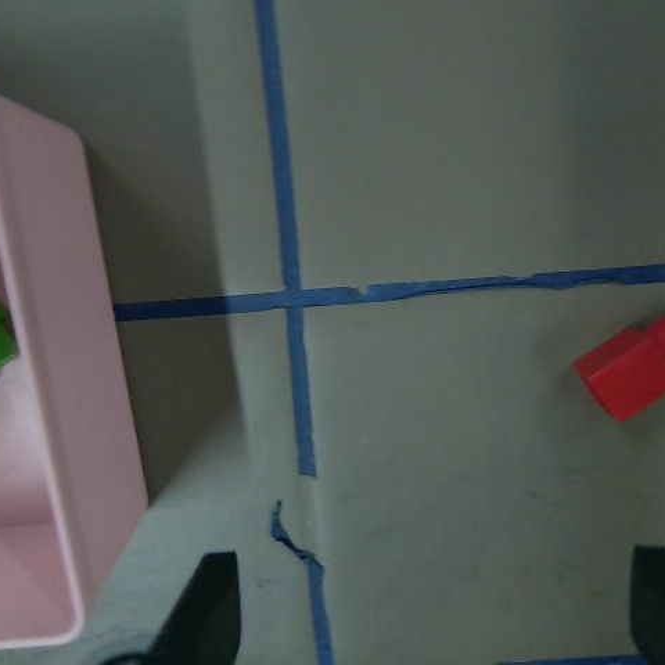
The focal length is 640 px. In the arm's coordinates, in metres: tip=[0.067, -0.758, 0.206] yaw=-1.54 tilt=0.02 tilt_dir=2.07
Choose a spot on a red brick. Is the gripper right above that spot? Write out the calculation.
Red brick: at (635, 369)
Where the gripper would land: (411, 391)
Error right in the picture ≈ 0.113 m
Error up in the picture ≈ 0.017 m
Picture right, in the arm's axes = (cos(yaw), sin(yaw)) = (cos(-1.54), sin(-1.54)) = (0.031, -1.000)
Picture up, in the arm's axes = (-sin(yaw), cos(yaw)) = (1.000, 0.031)
Move = error right · picture right + error up · picture up = 0.113 · (0.031, -1.000) + 0.017 · (1.000, 0.031) = (0.021, -0.112) m
New position = tip + move = (0.067, -0.758) + (0.021, -0.112) = (0.088, -0.870) m
Length of the move = √(0.021² + (-0.112)²) = 0.114 m
Lined up (within 0.02 m)? 0.114 ≥ 0.02, so no
